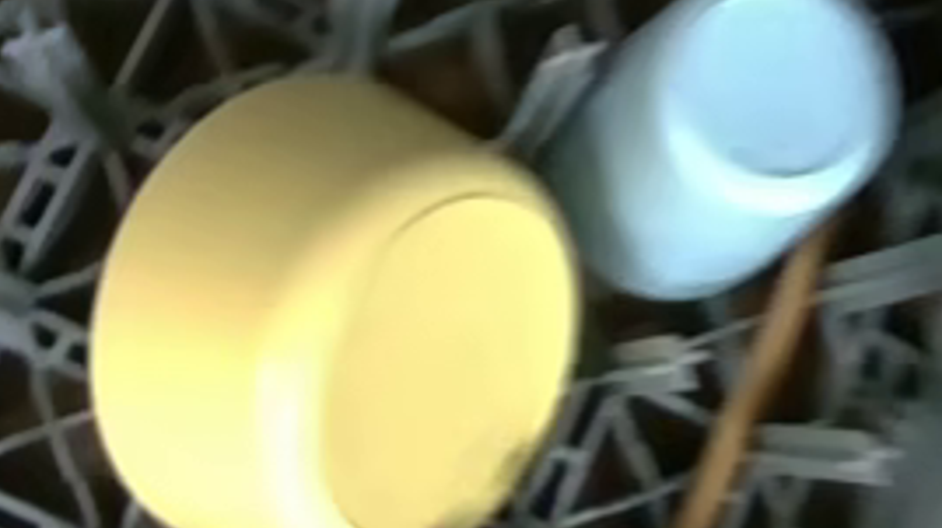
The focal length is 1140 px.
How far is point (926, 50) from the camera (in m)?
0.366
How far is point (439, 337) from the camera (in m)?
0.247
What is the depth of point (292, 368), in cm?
21.8
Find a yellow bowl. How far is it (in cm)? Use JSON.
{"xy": [334, 323], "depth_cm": 21.9}
